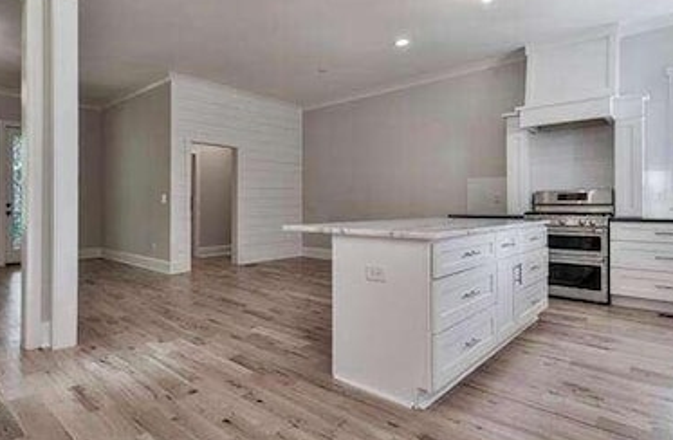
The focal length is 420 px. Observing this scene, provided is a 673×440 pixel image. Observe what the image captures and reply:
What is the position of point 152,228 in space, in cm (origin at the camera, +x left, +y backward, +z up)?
(281, -609, -9)

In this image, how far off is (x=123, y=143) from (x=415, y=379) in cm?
636

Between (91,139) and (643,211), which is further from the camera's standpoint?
(91,139)

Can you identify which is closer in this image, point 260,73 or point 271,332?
point 271,332

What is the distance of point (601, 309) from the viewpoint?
437 cm

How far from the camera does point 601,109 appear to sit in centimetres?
456

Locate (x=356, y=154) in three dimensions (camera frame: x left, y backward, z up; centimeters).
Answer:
(-27, -706, 115)

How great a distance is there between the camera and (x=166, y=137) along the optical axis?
5.75 m

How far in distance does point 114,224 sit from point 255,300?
3.98 meters

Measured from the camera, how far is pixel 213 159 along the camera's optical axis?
8.31 m

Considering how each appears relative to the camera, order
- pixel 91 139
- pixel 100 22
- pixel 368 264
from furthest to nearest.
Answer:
pixel 91 139, pixel 100 22, pixel 368 264

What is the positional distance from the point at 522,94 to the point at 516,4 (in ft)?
5.42

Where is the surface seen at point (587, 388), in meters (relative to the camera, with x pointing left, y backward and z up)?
(-1.35, -2.57, -0.91)

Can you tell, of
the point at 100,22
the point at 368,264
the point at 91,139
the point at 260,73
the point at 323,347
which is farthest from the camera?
the point at 91,139

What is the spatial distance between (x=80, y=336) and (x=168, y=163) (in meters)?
3.14

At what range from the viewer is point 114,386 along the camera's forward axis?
2.33 m

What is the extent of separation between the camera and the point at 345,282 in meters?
2.52

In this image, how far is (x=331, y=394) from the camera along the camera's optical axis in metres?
2.37

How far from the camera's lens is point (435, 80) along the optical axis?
6120 mm

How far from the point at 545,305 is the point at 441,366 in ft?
7.60

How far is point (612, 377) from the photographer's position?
2.74m

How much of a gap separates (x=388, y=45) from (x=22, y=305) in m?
4.43

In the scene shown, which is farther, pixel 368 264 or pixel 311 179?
pixel 311 179
